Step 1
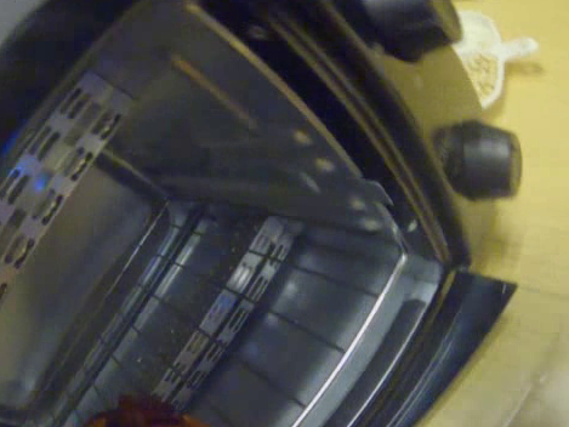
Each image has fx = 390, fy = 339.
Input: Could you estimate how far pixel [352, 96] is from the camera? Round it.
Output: Roughly 10 cm from the viewpoint.
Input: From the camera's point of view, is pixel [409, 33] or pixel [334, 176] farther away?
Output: I think pixel [334, 176].
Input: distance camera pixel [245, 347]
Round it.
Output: About 17 cm.
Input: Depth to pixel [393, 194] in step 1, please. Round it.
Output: Pixel [393, 194] in step 1 sits about 12 cm away.
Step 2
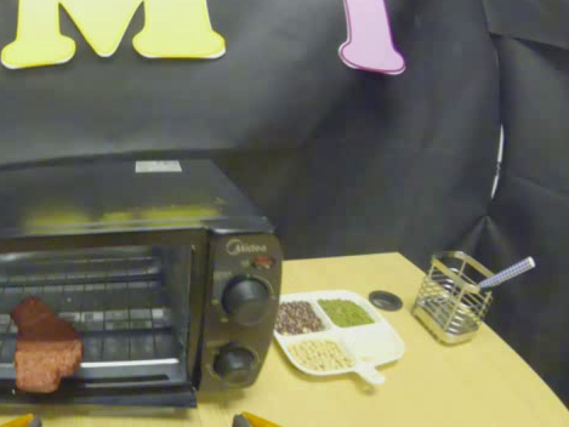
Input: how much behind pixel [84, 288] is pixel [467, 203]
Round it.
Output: It's 51 cm deeper.
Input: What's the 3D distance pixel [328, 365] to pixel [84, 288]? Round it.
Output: 29 cm
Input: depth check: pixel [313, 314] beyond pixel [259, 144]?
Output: No.
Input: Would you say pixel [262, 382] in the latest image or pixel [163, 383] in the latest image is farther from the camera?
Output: I'd go with pixel [262, 382] in the latest image.
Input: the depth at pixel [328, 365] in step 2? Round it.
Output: 38 cm from the camera.
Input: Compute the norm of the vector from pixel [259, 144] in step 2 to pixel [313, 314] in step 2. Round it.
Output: They're about 34 cm apart.
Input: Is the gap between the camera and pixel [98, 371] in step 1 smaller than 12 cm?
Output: No.
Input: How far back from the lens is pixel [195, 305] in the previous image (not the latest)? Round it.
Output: Around 19 cm.
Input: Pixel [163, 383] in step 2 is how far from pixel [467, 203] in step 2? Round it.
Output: That's roughly 87 cm.
